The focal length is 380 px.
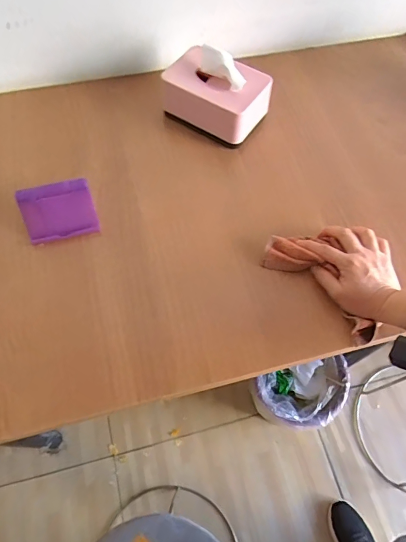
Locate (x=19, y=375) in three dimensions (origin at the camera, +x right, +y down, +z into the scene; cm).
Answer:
(-23.0, 13.1, 48.1)

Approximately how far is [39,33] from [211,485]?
43.43 inches

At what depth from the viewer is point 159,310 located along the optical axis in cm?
52.5

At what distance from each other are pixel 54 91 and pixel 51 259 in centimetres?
34.0

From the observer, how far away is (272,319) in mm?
522

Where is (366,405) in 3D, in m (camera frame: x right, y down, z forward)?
(0.498, 0.409, 1.167)

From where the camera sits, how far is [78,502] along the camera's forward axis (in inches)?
40.04

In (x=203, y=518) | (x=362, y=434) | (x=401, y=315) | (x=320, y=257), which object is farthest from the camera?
(x=362, y=434)

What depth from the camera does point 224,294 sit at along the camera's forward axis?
53.9cm

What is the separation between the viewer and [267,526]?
40.38 inches

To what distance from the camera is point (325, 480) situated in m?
1.07

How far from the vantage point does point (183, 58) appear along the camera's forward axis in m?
0.63

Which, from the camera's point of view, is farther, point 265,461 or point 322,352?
point 265,461

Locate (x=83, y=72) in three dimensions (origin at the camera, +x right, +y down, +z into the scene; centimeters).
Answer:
(-21.1, -35.0, 67.7)

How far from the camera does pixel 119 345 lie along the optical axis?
1.643 feet

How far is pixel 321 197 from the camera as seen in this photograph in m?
0.61

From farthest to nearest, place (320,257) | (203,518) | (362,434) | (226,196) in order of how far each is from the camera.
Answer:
(362,434)
(203,518)
(226,196)
(320,257)

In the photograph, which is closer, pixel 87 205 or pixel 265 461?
pixel 87 205

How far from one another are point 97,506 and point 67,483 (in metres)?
0.10

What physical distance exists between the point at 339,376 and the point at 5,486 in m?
0.93

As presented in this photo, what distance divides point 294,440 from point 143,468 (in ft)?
1.44

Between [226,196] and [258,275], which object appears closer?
[258,275]

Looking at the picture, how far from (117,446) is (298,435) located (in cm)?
52.6
